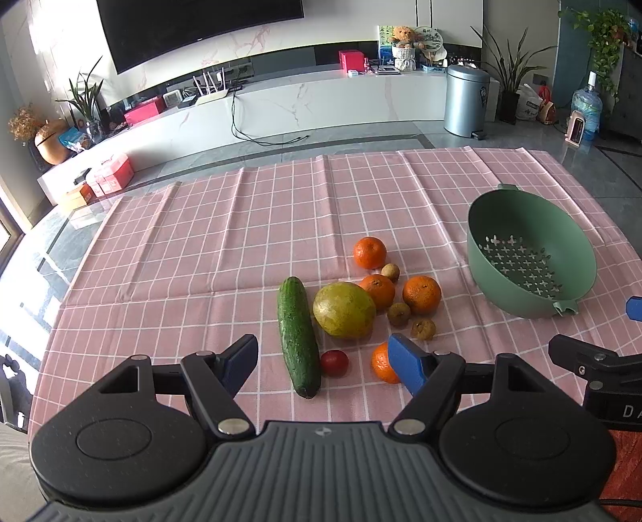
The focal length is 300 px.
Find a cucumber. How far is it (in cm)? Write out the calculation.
Location: (299, 347)
Edges: (281, 341), (314, 335)
Apparent span = √((314 - 281)² + (341 - 335)²) = 34 px
Actual span ≈ 3.6 cm
Distance = focal length × actual span / apparent span = 300 × 3.6 / 34 = 31.8 cm
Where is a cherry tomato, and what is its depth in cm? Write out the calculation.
Location: (335, 361)
Edges: (320, 363), (348, 363)
Apparent span = 348 - 320 = 28 px
Actual span ≈ 2.9 cm
Distance = focal length × actual span / apparent span = 300 × 2.9 / 28 = 31.1 cm
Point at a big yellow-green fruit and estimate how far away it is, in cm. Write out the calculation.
Location: (344, 308)
Edges: (313, 310), (375, 310)
Apparent span = 375 - 313 = 62 px
Actual span ≈ 6.6 cm
Distance = focal length × actual span / apparent span = 300 × 6.6 / 62 = 31.9 cm
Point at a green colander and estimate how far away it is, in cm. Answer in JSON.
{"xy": [531, 259], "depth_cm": 37.4}
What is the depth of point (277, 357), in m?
0.331
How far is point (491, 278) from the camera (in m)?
0.291
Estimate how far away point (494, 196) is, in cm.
36.3
